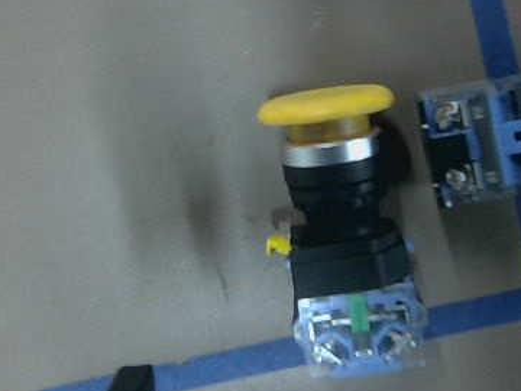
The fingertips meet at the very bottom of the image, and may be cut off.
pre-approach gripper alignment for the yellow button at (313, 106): Left 1.0 centimetres, then up 6.4 centimetres
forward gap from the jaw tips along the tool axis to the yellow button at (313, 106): 2.1 centimetres
